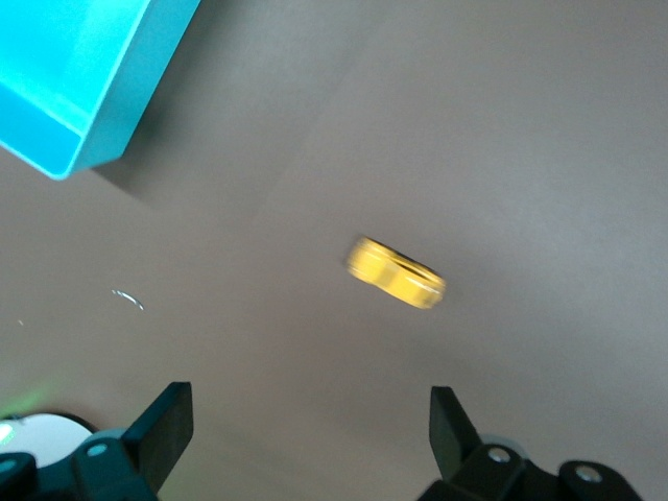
The range from the camera to the spot at x=357, y=256 is 19 inches.
The camera's distance to the spot at x=191, y=466 is greater than its distance to the spot at x=69, y=29 by 7 inches.
Relative to the camera, the spot at x=471, y=351 sits at a depth of 20 inches.
